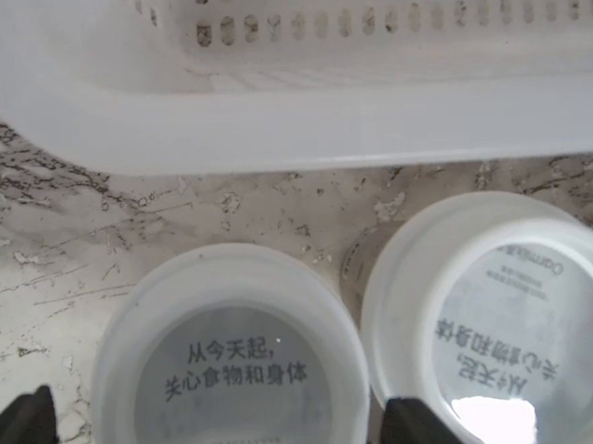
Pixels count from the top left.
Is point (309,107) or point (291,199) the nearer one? point (309,107)
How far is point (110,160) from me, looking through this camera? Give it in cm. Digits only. 7.4
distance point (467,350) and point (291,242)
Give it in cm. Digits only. 7.9
